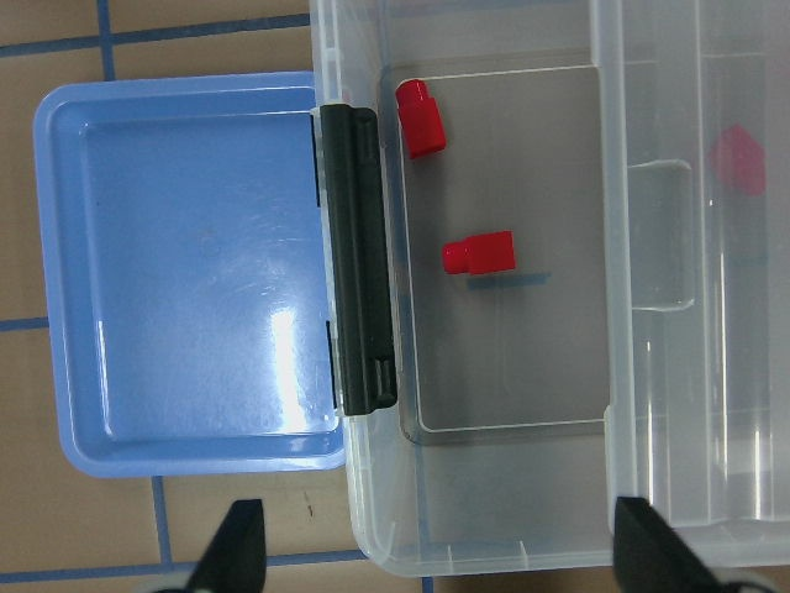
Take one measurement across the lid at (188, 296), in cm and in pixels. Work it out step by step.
Actual size: about 33.6 cm
Edge pixels: (171, 79), (203, 472)
Apparent size = sqrt((203 - 171)^2 + (472 - 79)^2) = 394 px
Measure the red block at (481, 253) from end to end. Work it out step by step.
Actual size: about 5.6 cm
Edge pixels: (444, 260), (512, 249)
Apparent size = sqrt((512 - 444)^2 + (260 - 249)^2) = 69 px
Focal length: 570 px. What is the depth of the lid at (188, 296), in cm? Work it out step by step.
Distance = focal length * actual size / apparent size = 570 * 33.6 / 394 = 48.6 cm
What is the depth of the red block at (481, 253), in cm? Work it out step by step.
Distance = focal length * actual size / apparent size = 570 * 5.6 / 69 = 46.3 cm
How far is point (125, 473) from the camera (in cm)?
49.6
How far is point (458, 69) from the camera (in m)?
0.491
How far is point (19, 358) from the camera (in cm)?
51.9
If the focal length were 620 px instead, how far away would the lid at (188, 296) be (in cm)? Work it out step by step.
Distance = focal length * actual size / apparent size = 620 * 33.6 / 394 = 52.9 cm
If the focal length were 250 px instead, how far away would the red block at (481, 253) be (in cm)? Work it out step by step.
Distance = focal length * actual size / apparent size = 250 * 5.6 / 69 = 20.3 cm
